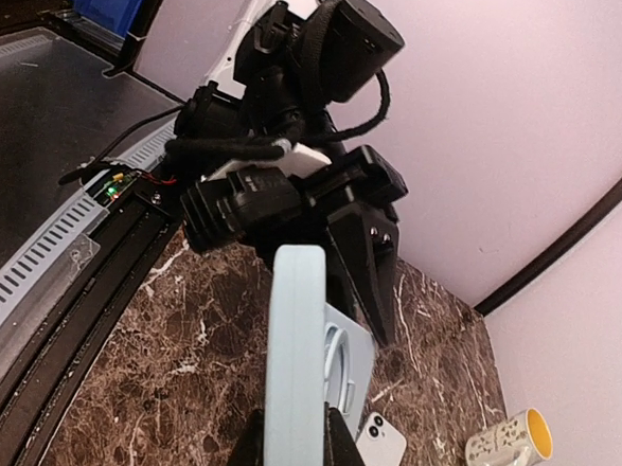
[request] Give me the depth of pixel <61, 60>.
[reply] 20.1 inches
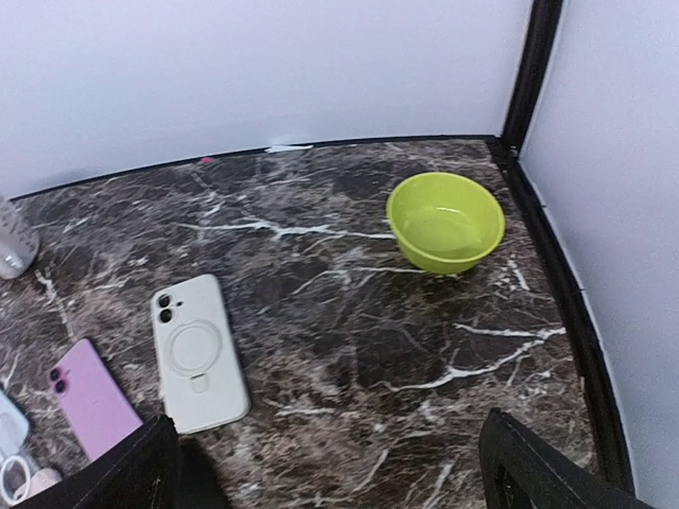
[request] Give me the depth of pixel <131, 395>.
[reply] 11.7 inches
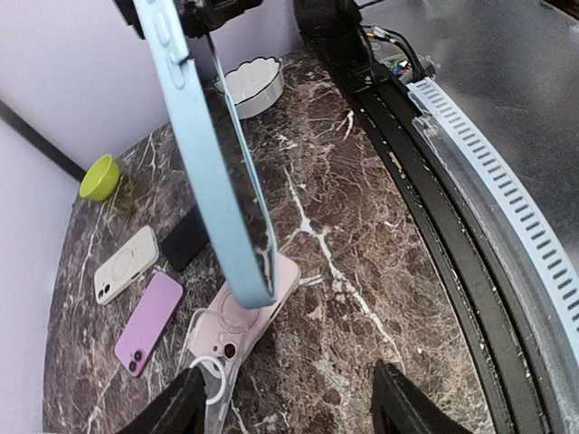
[request] Give me the depth of pixel <381, 353>.
[reply] 9.8 inches
